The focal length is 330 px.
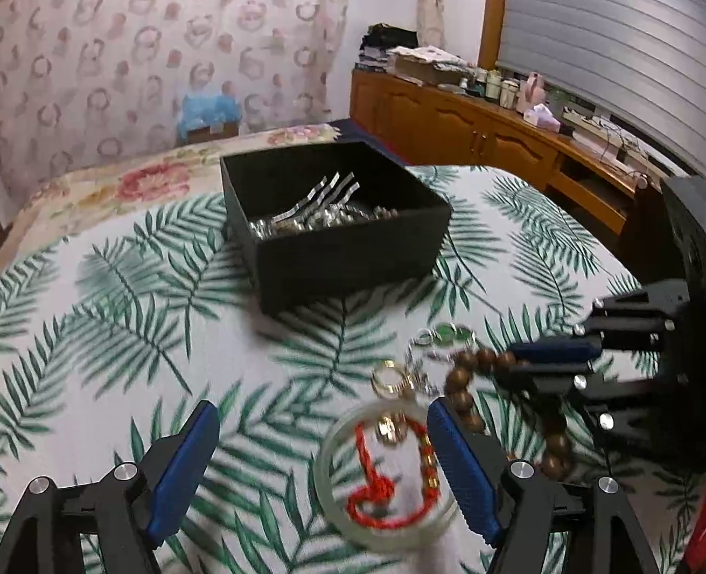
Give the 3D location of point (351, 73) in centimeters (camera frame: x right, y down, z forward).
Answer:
(2.6, -149.5, 196.9)

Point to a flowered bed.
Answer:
(137, 182)

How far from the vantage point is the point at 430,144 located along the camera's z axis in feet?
5.297

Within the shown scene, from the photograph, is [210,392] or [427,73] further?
[427,73]

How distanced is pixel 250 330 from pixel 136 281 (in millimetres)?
102

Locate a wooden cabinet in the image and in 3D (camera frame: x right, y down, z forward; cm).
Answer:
(487, 134), at (61.3, -69.5, 129.9)

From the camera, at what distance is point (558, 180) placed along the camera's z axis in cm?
108.1

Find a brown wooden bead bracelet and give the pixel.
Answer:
[460, 387]

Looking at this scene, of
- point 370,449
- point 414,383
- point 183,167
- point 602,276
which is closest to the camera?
point 370,449

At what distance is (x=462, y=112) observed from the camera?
137.0cm

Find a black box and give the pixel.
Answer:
[352, 258]

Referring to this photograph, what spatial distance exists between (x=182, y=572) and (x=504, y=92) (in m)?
1.943

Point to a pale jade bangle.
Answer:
(374,536)

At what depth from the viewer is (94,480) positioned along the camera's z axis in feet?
0.333

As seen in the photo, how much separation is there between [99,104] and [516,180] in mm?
2024

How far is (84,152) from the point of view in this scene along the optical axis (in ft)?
4.400

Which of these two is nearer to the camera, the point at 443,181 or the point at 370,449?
the point at 370,449

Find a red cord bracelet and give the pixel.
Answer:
(368, 495)

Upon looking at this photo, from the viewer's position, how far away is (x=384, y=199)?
0.268m

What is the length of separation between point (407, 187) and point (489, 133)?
135.3 centimetres

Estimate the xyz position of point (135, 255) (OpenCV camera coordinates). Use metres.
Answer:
(-0.171, -0.029, 0.222)

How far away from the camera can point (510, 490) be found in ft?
0.215

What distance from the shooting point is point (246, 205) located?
26.1 centimetres
